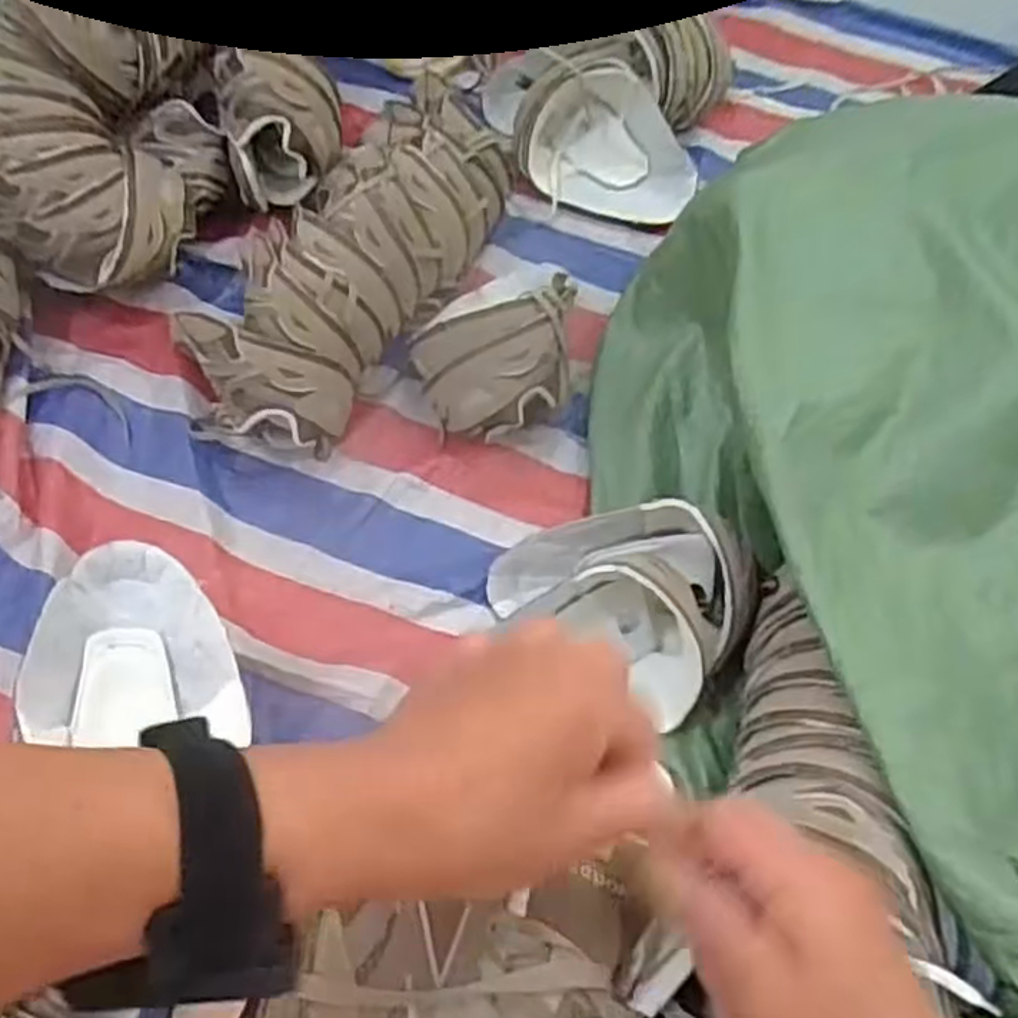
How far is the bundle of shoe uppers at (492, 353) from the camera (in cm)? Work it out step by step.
Endpoints: (494, 278), (494, 436)
Actual size ~ 16.5 cm
Size in pixels = 436 - 278 = 158 px
Focal length ~ 940 px
Depth = focal length * actual size / size in pixels = 940 * 16.5 / 158 = 98.2 cm
